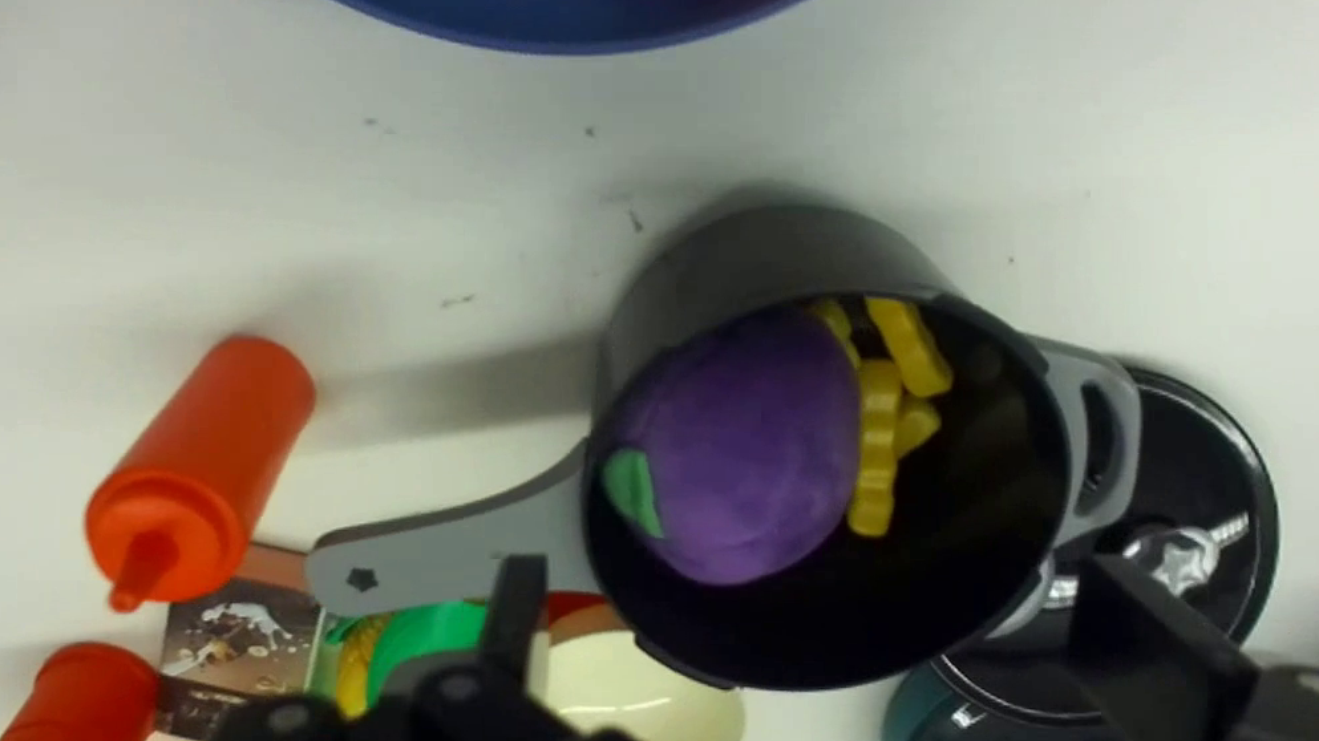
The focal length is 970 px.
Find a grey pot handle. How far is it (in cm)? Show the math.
Location: (465, 551)
Edge pixels: (312, 549), (580, 518)
Size in the image = √((580 - 312)² + (549 - 518)²) = 270 px
Real size ≈ 6.7 cm
Depth = focal length · real size / size in the image = 970 · 6.7 / 270 = 24.1 cm
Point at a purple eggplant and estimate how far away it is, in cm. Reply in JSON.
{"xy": [751, 445], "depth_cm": 22.6}
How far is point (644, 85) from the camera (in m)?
0.262
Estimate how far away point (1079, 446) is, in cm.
23.2
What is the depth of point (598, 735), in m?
0.099
